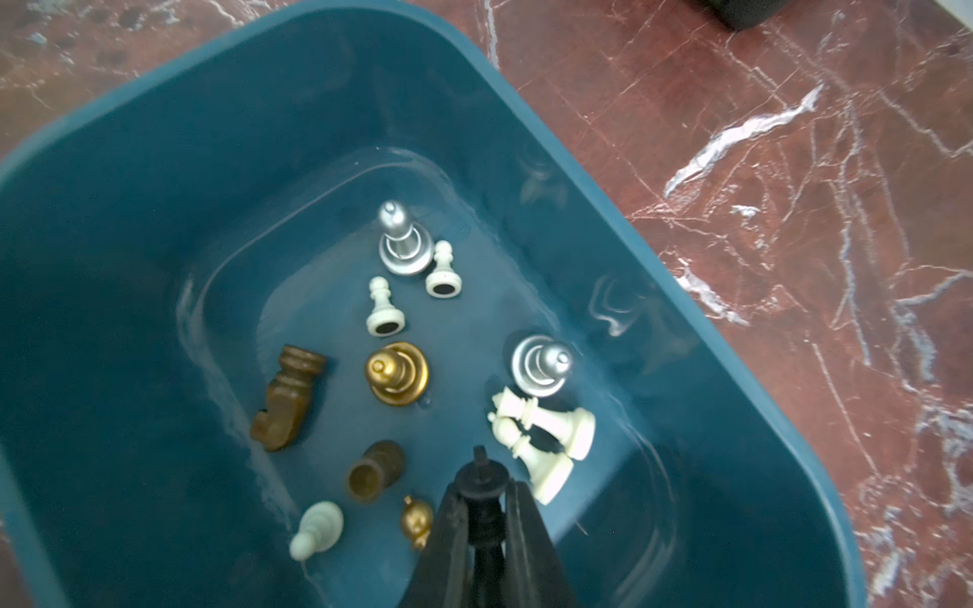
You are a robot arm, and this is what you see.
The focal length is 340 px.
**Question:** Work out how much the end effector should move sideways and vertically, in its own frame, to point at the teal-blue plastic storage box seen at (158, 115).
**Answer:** left: 4.1 inches and up: 3.5 inches

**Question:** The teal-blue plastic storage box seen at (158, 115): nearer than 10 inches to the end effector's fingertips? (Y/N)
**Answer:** Y

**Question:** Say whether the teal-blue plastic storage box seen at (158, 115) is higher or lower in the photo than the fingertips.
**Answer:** higher

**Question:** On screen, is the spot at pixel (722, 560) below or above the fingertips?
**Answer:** below

